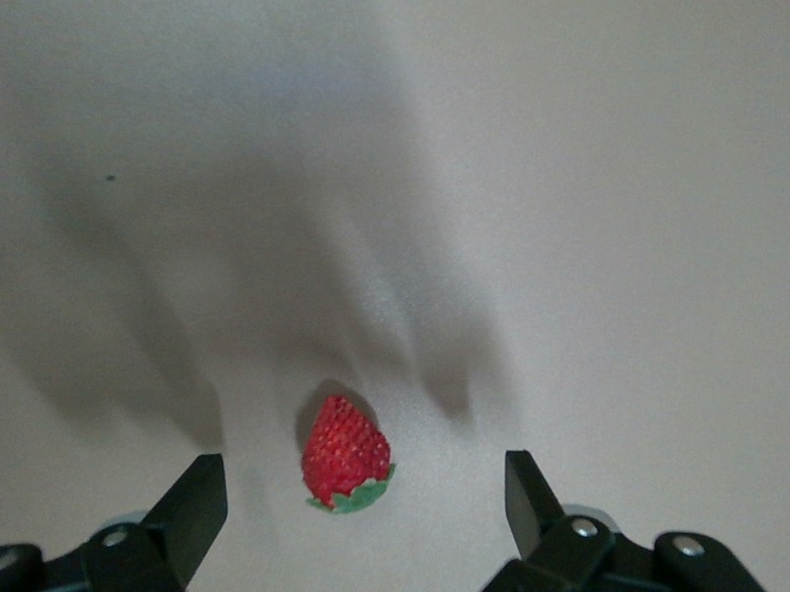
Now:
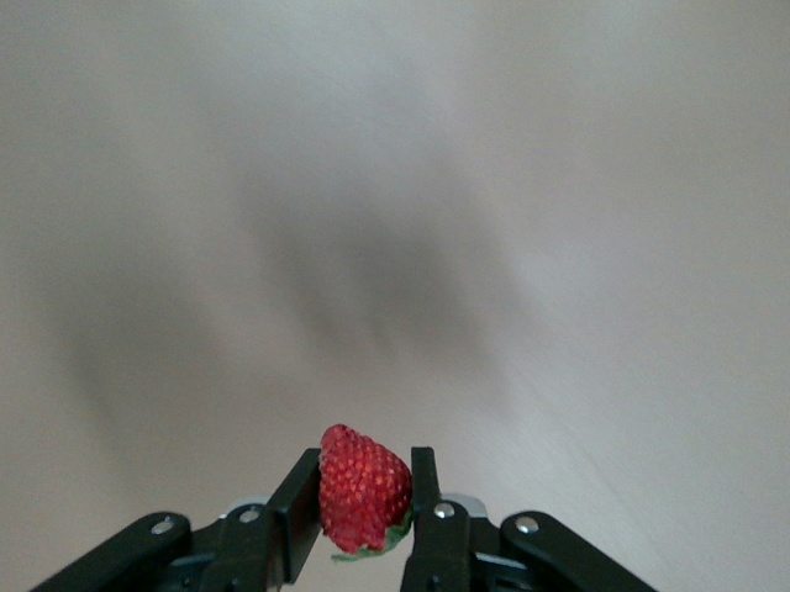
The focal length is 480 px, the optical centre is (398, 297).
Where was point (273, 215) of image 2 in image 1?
out of view
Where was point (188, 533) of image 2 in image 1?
on the gripper
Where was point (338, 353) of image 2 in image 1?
out of view
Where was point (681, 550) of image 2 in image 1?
[335, 37]
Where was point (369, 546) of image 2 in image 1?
moved
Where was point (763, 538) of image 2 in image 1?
[451, 27]
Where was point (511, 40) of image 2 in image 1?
out of view
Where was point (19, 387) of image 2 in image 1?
out of view
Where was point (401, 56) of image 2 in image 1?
out of view
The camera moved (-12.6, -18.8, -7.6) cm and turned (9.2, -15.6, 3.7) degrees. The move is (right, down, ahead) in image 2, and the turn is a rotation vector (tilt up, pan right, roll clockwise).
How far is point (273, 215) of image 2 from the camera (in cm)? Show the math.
In image 1: out of view, so can't triangulate
Depth by eye ≈ 26.9 cm
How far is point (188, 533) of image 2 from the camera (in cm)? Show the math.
In image 1: it moves with the camera, so can't triangulate
Depth by eye ≈ 10.8 cm
